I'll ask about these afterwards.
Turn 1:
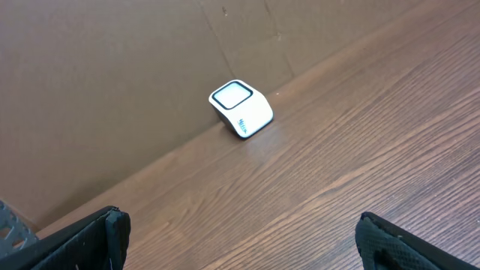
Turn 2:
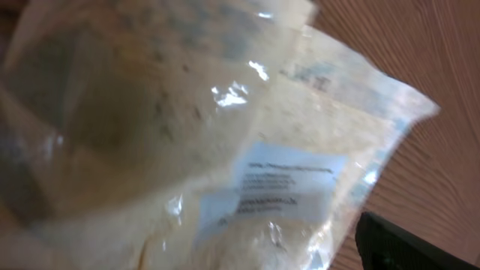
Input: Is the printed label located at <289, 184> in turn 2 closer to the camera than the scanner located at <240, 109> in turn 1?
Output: Yes
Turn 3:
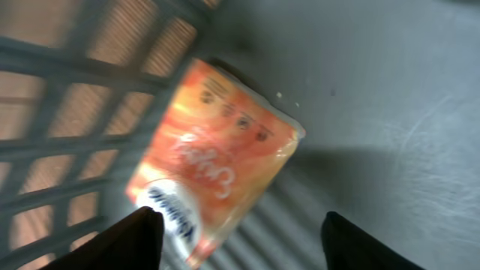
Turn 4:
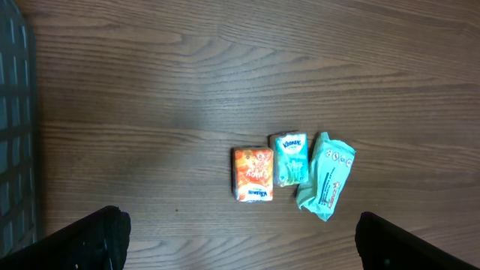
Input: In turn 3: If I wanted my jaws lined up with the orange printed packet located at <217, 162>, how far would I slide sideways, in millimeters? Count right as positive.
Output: -8
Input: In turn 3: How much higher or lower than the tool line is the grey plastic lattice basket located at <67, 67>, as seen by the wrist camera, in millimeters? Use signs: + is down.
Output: -58
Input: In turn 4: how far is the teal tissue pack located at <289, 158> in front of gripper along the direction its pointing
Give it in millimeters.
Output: 222
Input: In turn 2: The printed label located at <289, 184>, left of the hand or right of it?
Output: right
